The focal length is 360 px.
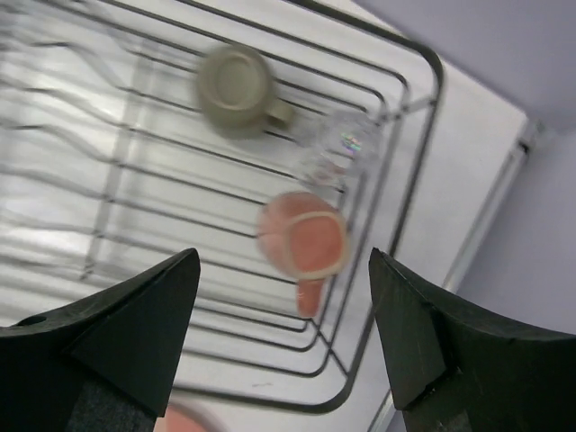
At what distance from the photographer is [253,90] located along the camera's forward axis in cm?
24.5

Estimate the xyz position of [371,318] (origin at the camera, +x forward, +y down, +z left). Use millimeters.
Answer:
(349, 103, -75)

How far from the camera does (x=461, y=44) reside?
12.61 inches

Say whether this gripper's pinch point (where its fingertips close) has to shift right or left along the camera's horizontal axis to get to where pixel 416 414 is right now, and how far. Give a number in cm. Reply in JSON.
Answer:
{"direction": "right", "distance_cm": 3.6}

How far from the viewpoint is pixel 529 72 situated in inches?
12.22

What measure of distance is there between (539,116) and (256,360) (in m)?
0.378

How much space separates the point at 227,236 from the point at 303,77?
16.1 cm

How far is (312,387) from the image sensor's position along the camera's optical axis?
1.140ft

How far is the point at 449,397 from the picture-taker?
0.231ft

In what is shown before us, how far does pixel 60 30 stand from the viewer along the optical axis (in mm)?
293

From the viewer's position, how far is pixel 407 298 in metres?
0.096

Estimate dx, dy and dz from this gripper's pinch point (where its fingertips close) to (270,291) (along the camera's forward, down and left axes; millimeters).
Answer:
(182, 53, 18)

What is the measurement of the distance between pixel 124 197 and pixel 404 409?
0.941 ft

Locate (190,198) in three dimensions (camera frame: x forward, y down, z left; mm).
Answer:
(318, -14, 94)

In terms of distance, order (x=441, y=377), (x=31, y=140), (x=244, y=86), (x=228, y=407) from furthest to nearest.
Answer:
(x=228, y=407)
(x=31, y=140)
(x=244, y=86)
(x=441, y=377)

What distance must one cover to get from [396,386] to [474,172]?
0.306 m

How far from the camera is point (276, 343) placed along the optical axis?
0.339m

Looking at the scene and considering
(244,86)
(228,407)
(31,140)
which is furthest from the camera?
(228,407)

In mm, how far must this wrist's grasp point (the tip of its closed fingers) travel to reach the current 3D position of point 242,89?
144

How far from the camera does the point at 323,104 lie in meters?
0.327

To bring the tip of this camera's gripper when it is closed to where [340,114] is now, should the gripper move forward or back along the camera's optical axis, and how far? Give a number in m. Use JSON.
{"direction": "forward", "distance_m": 0.096}

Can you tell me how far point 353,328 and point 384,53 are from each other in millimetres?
266

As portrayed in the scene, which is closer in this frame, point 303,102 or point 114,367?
point 114,367

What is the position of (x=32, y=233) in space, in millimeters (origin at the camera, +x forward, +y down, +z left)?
(302, 17, 226)

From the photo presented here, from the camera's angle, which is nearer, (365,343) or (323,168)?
(323,168)

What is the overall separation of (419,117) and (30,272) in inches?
15.04
